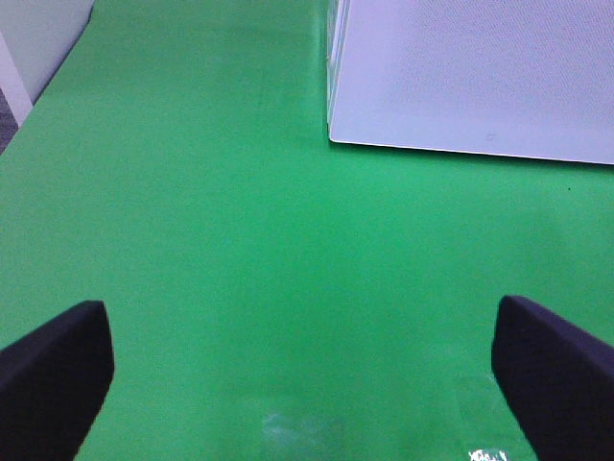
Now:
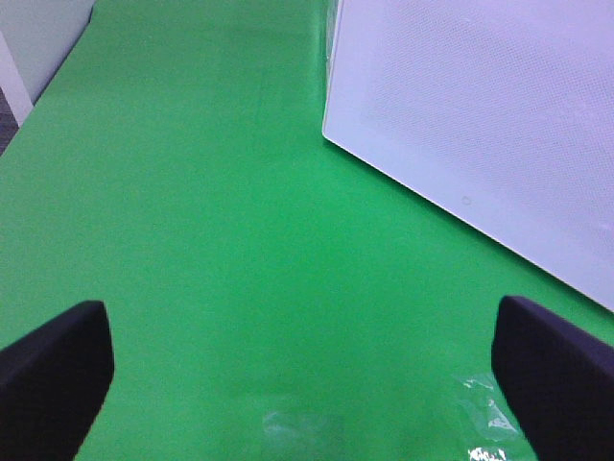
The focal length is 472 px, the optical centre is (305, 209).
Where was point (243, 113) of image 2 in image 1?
[243, 113]
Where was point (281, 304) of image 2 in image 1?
[281, 305]
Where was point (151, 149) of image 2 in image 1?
[150, 149]
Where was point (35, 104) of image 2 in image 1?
[34, 104]
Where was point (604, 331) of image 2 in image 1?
[607, 332]
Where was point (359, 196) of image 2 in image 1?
[359, 196]
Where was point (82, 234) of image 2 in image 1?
[82, 235]
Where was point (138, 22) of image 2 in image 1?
[138, 22]
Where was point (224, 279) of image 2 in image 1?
[224, 280]
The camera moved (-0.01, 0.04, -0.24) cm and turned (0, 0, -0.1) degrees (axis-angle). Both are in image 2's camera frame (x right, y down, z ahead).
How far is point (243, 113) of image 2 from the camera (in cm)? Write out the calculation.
Same point in image 1: (243, 113)
Lens distortion: small
Corrected for the turn = (243, 113) rotated by (0, 0, 0.1) degrees = (243, 113)
Parallax in x = 243 - 243 = 0 px, too small to triangulate
Estimated depth ≈ 58.5 cm
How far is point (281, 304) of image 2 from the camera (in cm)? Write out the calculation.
Same point in image 1: (281, 305)
Lens distortion: small
Corrected for the turn = (281, 305) rotated by (0, 0, 0.1) degrees = (281, 305)
Parallax in y = 305 - 304 = 1 px, too small to triangulate
Estimated depth ≈ 41.0 cm
